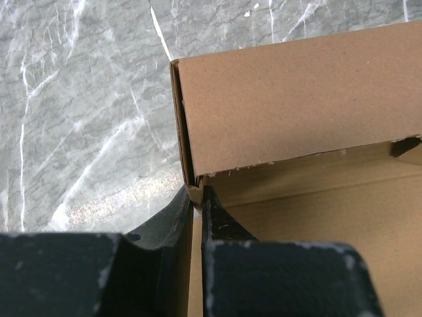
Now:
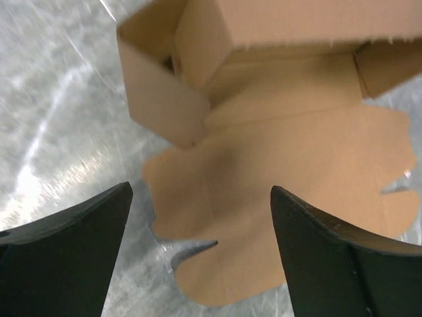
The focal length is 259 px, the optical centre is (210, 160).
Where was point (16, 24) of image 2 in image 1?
[92, 75]
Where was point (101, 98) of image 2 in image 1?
[145, 152]
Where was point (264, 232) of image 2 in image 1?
out of view
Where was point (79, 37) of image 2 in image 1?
[140, 90]
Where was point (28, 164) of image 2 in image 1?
[64, 203]
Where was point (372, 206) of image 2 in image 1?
out of view
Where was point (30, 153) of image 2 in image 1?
[69, 192]
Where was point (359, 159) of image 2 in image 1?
out of view
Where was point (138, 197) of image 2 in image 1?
hidden
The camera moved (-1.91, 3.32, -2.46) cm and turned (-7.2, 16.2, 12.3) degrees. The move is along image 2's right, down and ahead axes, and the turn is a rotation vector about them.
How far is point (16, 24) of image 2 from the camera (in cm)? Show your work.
In image 1: (92, 75)
Lens distortion: small
With the camera's turn undone = (92, 75) rotated by (7.2, -16.2, -12.3) degrees = (-48, 58)
Disparity in x = -48 - 16 = -64 px
Pixels from centre = -48 - 210 = -258 px
Depth = (focal length · move right - pixels from centre · move ahead) / disparity = (259 · (-1.91) - (-258) · (-2.46)) / (-64) = (-494.69 - 634.68) / (-64) = -1129.37 / (-64) = 17.6 cm
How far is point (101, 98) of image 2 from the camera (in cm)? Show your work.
In image 1: (145, 152)
Lens distortion: small
With the camera's turn undone = (145, 152) rotated by (7.2, -16.2, -12.3) degrees = (54, 141)
Disparity in x = 54 - 101 = -47 px
Pixels from centre = 54 - 210 = -156 px
Depth = (focal length · move right - pixels from centre · move ahead) / disparity = (259 · (-1.91) - (-156) · (-2.46)) / (-47) = (-494.69 - 383.76) / (-47) = -878.45 / (-47) = 18.7 cm
